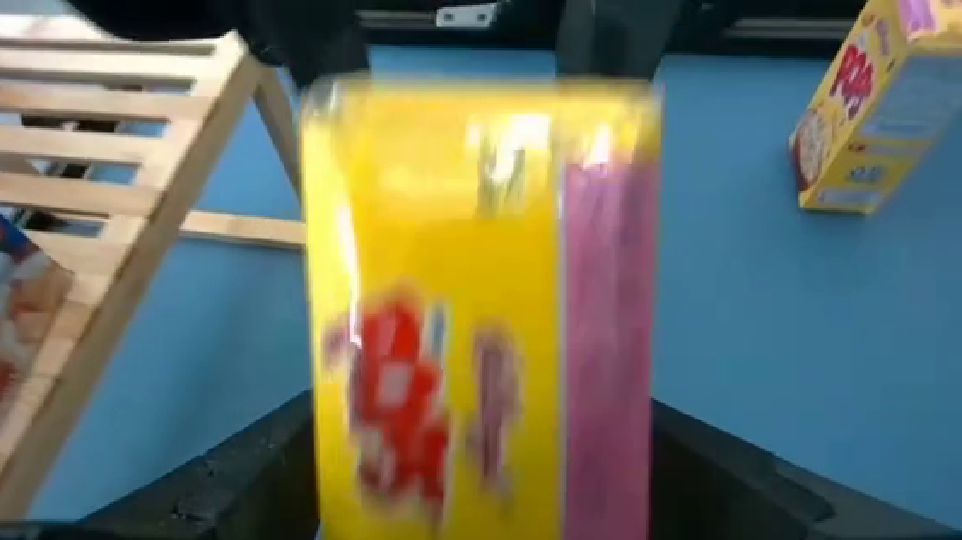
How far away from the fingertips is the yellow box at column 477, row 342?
3.8 centimetres
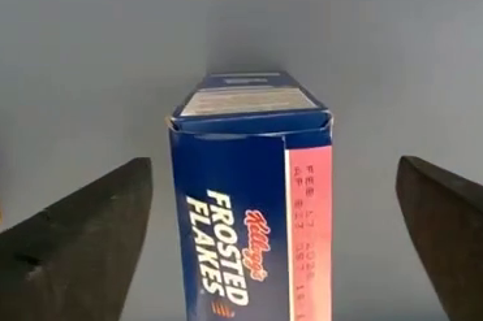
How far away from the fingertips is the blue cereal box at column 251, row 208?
1.2 centimetres
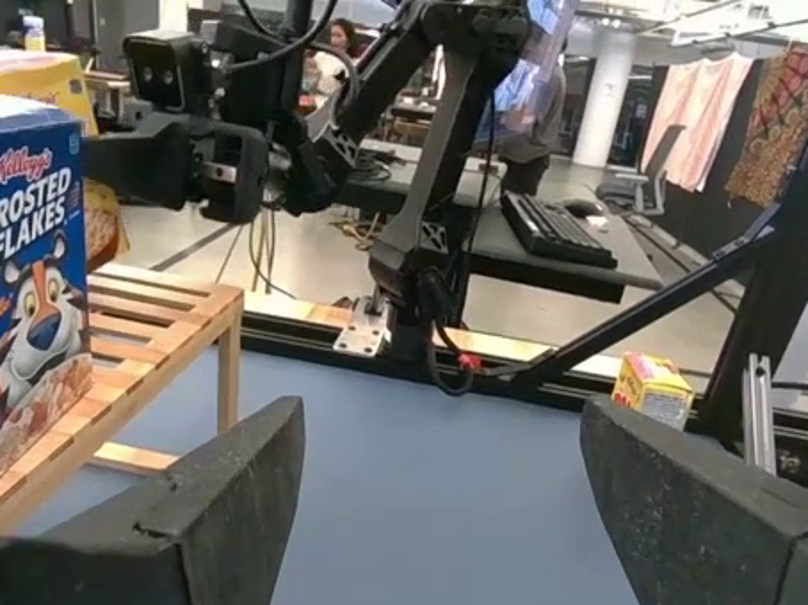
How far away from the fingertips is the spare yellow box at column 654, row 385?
41.6 centimetres
